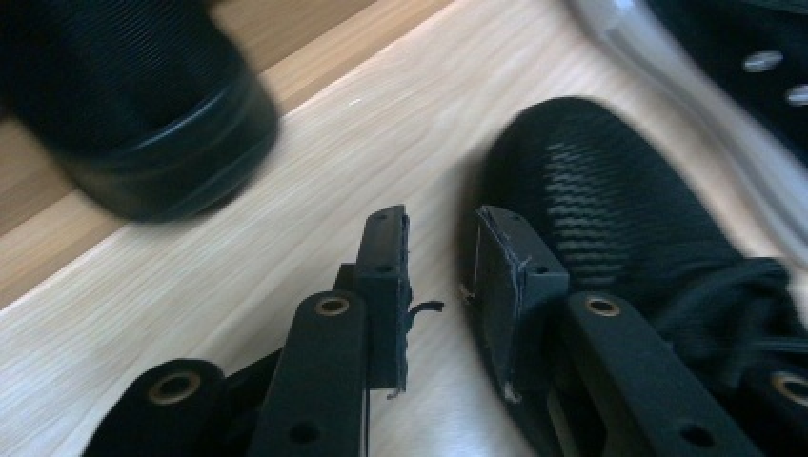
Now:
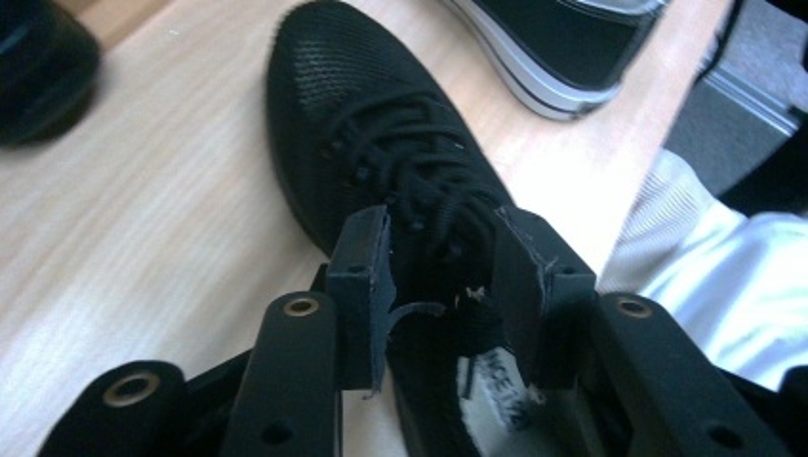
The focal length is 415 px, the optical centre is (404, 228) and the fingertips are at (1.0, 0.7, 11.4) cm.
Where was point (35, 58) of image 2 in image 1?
[219, 131]
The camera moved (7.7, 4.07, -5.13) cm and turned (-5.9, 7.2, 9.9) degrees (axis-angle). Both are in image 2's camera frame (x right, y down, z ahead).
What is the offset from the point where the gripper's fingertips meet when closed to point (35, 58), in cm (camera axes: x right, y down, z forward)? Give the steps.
Same point in image 1: (219, 131)
Lens distortion: small
With the camera's turn undone = (219, 131) rotated by (5.9, -7.2, -9.9) degrees = (127, 118)
Parallax in x = 127 - 35 = 92 px
Pixels from centre = 127 - 404 = -277 px
Depth = (focal length × move right - pixels from centre × move ahead) / parallax = (415 × 7.7 - (-277) × (-5.13)) / 92 = (3195.5 - 1421.01) / 92 = 1774.49 / 92 = 19.3 cm
Right of the camera ≈ -17.3 cm
Down from the camera ≈ -8.0 cm
Offset = (right, down, depth) - fingertips = (-17.3, -8.0, 19.3) - (1.0, 0.7, 11.4) = (-18.3, -8.7, 7.9) cm
Between the fingers? no
